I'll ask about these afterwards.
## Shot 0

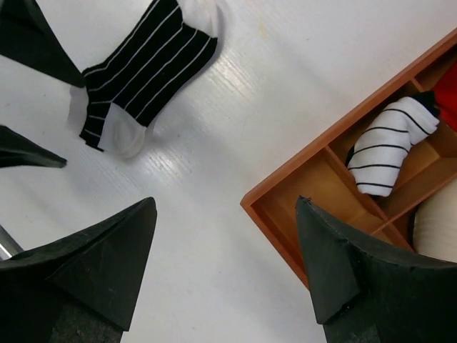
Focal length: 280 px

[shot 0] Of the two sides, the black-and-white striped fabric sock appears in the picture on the right.
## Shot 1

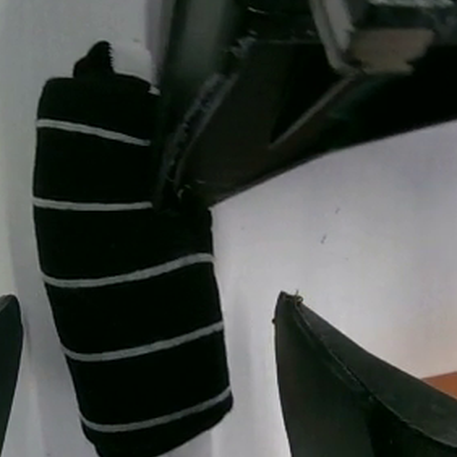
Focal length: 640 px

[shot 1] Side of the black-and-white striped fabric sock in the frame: left.
